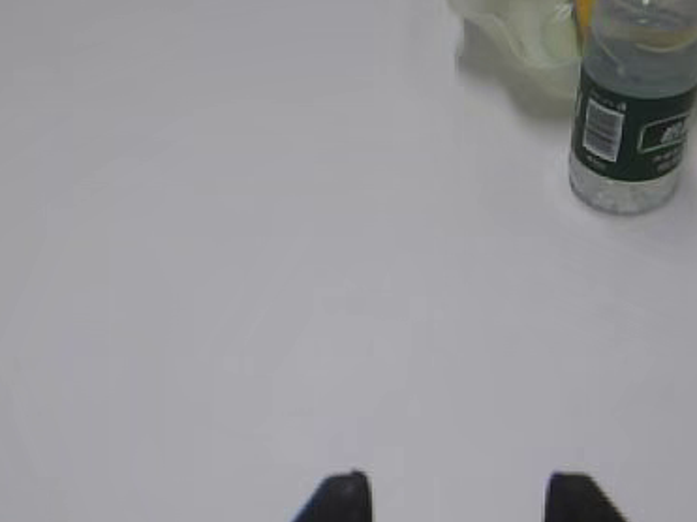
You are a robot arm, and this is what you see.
Q1. Is the separation between point (309, 214) and the camera under 40 cm? (yes/no)
A1. no

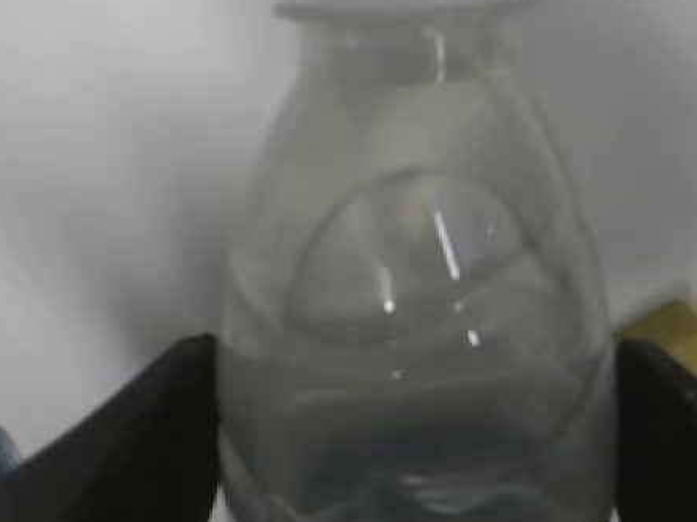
Q2. Is the separation between point (631, 301) and the camera under 6.4 cm? (yes/no)
A2. no

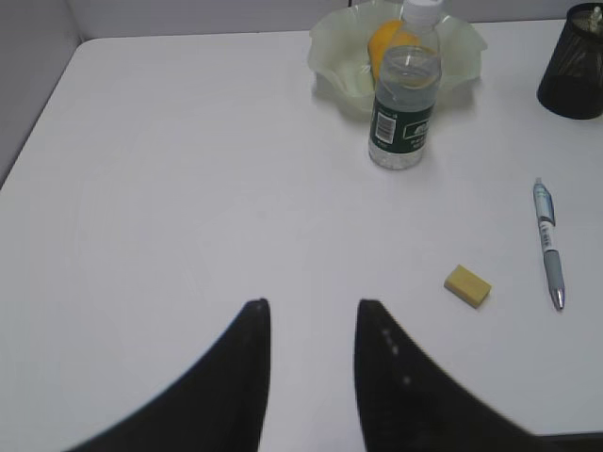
Q3. Is the separation between point (10, 262) and the camera under 70 cm? (yes/no)
A3. yes

